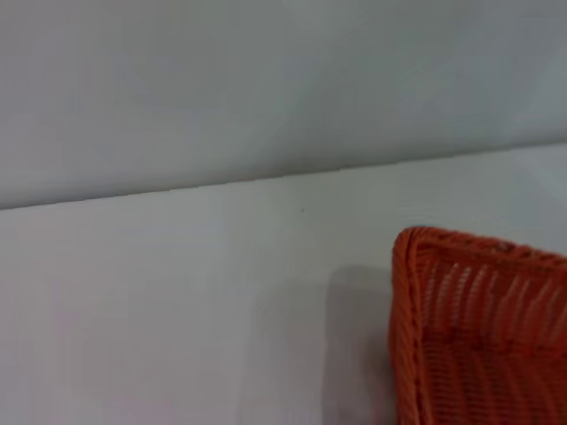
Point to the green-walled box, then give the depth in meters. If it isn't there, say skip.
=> skip
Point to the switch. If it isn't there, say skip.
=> skip
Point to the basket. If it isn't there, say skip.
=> <478, 328>
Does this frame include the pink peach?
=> No
